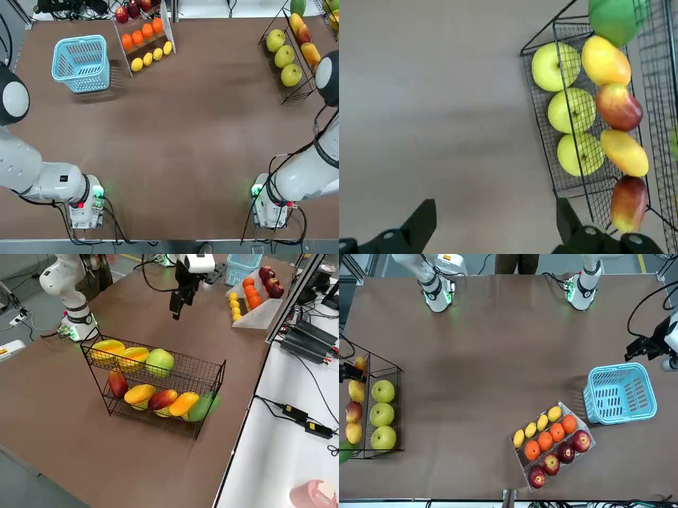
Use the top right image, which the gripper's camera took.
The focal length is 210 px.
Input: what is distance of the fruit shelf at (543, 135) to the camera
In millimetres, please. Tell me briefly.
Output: Depth: 566 millimeters.
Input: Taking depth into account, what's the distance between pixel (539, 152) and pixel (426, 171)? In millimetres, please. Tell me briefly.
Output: roughly 329 millimeters
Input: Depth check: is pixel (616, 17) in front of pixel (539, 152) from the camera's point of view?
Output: Yes
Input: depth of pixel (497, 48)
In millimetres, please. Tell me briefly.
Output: Looks like 534 millimeters.
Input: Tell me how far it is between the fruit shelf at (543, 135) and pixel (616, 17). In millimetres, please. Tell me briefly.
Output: It comes to 340 millimeters.
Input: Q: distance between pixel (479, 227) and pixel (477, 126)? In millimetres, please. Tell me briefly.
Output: I get 310 millimeters.
